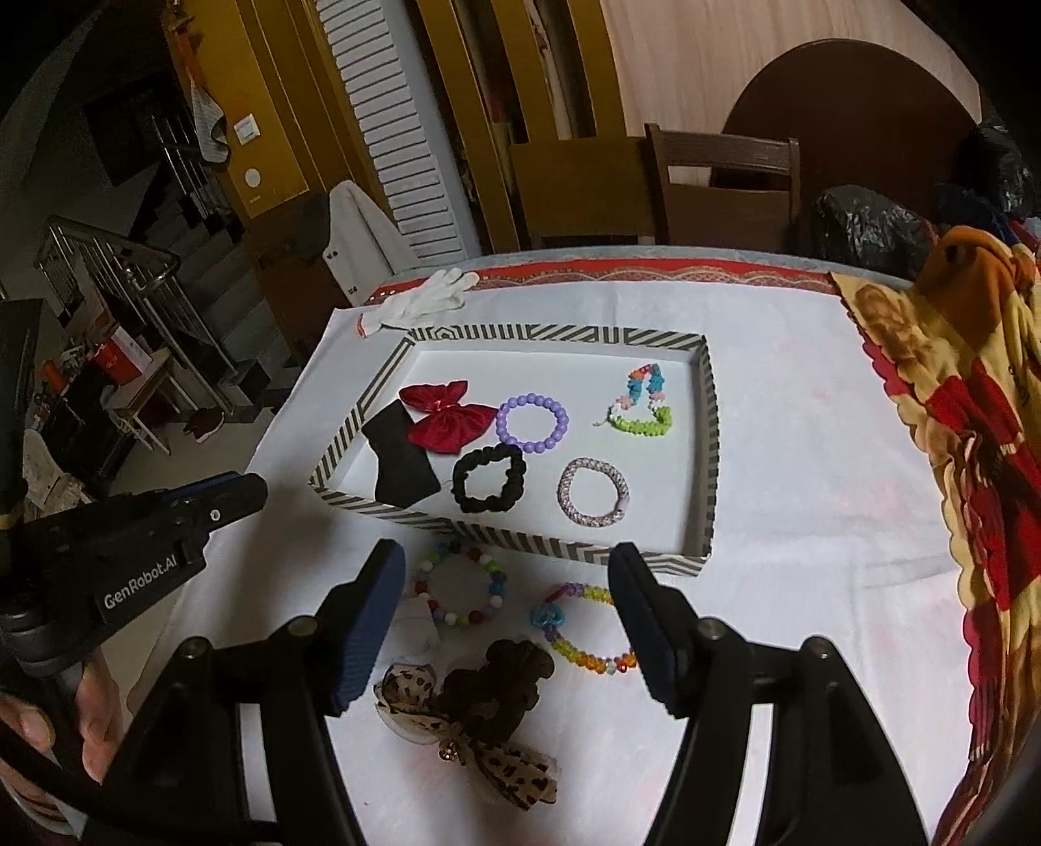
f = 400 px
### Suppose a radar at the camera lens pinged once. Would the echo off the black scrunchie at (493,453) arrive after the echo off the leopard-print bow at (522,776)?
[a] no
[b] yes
[b]

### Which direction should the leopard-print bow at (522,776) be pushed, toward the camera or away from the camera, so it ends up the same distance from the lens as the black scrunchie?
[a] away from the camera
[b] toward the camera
[a]

